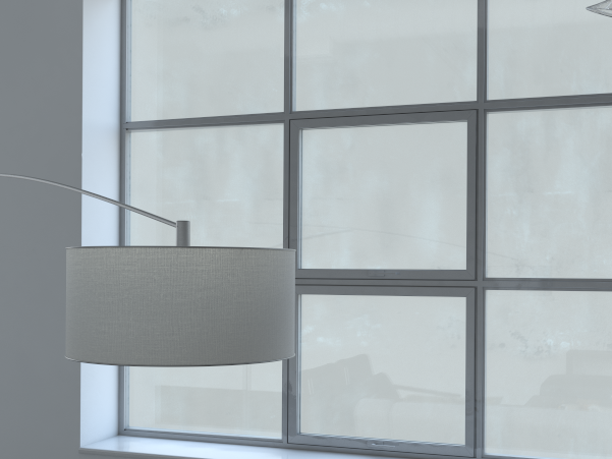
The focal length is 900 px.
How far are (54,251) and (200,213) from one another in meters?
11.6

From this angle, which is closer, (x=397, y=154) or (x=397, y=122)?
(x=397, y=122)

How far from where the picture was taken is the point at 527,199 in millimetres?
19790

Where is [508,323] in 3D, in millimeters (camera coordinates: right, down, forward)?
(4233, 1957, 18725)

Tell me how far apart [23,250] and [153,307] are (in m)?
3.06

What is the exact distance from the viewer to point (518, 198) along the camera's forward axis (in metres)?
19.0

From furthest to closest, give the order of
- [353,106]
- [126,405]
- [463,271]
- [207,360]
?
[353,106] > [126,405] > [463,271] > [207,360]

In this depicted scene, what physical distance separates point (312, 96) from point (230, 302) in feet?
56.2

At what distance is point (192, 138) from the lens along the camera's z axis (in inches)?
642

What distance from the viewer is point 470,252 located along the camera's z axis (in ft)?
12.8

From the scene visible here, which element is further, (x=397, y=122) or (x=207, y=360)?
(x=397, y=122)

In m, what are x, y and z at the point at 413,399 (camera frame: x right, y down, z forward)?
(2.24, 3.53, 18.58)

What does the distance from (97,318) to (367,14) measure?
60.8 feet

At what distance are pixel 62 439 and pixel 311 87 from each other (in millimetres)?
14748

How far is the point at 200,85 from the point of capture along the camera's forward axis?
17207mm

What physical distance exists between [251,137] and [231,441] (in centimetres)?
1340

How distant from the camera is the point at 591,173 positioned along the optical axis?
19319mm

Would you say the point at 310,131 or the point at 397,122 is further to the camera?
the point at 310,131

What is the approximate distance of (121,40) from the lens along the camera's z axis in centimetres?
460

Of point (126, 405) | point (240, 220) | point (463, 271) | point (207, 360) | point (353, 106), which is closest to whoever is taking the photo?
point (207, 360)

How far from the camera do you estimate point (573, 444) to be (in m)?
19.2

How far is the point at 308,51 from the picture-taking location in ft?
61.1

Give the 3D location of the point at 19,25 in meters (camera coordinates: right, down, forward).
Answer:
(-1.38, -0.98, 4.42)
